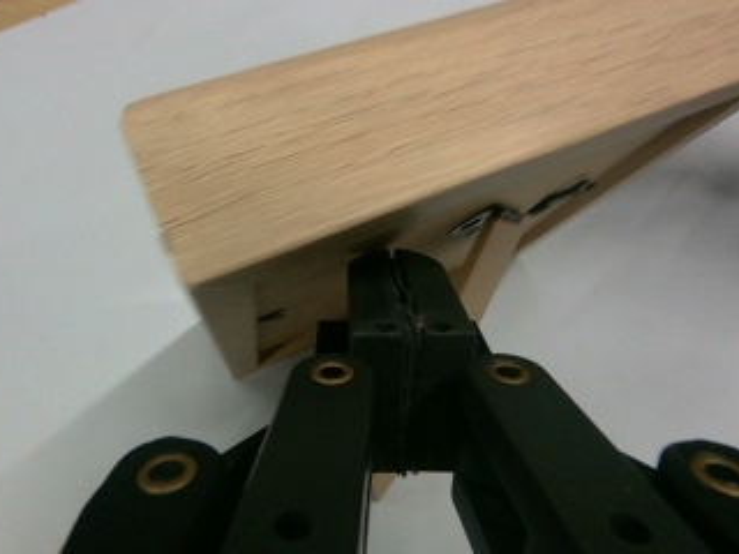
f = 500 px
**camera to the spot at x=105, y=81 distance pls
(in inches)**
10.8 in

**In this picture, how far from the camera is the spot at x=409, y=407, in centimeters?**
8.0 cm

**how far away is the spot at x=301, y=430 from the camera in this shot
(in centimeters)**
6.1 cm

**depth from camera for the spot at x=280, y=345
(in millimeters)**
162 mm

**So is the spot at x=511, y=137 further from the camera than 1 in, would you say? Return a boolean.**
true

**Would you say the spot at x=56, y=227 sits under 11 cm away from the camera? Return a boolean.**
false

